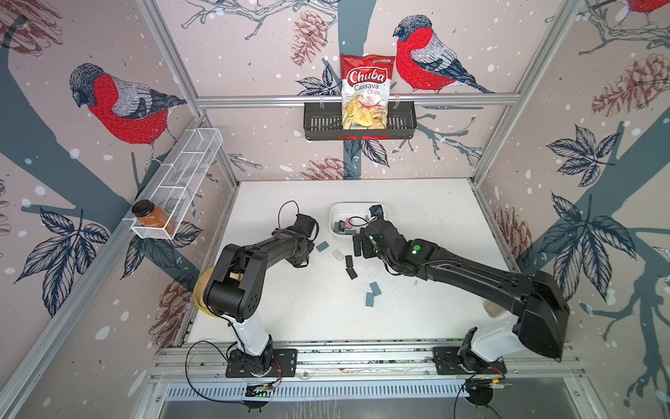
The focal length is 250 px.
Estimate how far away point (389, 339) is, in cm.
80.9
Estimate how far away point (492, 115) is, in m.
1.05
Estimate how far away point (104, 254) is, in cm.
57.5
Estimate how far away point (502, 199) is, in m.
1.11
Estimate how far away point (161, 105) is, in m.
0.81
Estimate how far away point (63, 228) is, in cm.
51.9
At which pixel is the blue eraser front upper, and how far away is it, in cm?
(375, 288), 89.3 cm
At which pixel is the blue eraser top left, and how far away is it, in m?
(322, 245), 0.999 m
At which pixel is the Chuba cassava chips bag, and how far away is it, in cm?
(365, 79), 86.6 cm
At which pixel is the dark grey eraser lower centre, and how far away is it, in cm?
(351, 273), 92.6 cm
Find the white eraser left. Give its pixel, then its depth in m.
(336, 252), 0.980 m
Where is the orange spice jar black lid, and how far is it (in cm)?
(148, 213), 60.2 cm
